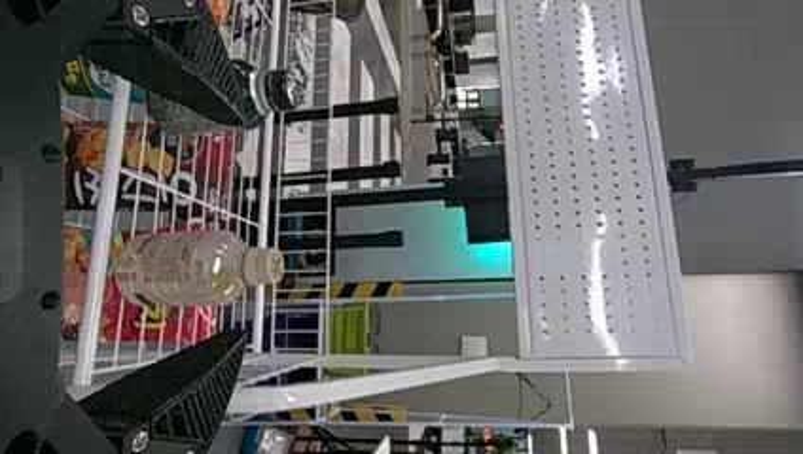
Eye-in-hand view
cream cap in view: Yes.
